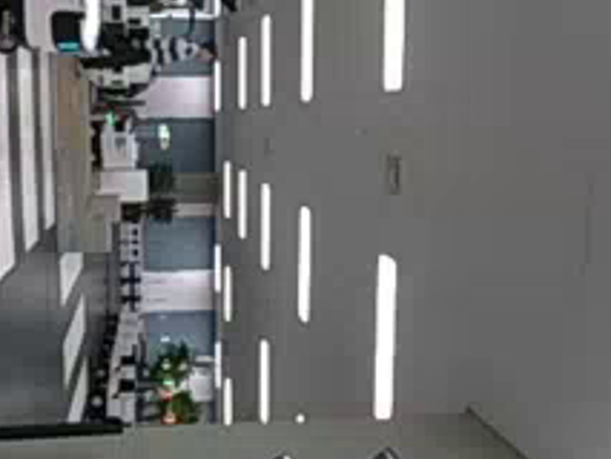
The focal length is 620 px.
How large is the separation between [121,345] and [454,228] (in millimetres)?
8104

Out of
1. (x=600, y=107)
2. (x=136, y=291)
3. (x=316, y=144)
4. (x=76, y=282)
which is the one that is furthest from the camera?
(x=136, y=291)

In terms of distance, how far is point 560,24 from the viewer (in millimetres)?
2659

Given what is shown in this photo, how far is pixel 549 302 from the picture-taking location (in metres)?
2.838

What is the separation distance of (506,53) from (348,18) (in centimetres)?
247.1

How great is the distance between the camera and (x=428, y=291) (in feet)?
13.017

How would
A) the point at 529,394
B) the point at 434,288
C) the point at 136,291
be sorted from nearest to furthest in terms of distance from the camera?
the point at 529,394 < the point at 434,288 < the point at 136,291

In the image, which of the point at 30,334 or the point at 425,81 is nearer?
the point at 425,81

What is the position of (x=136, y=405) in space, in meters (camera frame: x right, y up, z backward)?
(-2.652, -2.759, -9.590)

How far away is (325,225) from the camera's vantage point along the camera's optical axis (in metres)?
6.083

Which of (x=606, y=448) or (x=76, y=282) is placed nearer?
(x=606, y=448)

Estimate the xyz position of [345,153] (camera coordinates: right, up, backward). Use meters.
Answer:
(0.324, 0.659, -5.433)

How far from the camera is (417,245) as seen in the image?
409.6 centimetres

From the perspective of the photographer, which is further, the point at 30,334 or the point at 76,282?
the point at 76,282

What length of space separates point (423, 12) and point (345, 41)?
1527mm

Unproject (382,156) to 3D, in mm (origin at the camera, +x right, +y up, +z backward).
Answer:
(539, 535, -4615)

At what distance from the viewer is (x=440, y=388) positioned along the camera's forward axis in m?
3.837

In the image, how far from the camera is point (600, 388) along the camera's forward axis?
8.410 ft

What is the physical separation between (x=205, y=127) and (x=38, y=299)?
7327 millimetres

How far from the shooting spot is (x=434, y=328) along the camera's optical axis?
3897mm

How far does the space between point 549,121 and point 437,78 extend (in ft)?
3.607

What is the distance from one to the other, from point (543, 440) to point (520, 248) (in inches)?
32.70

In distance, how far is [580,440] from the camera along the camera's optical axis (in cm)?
268.4
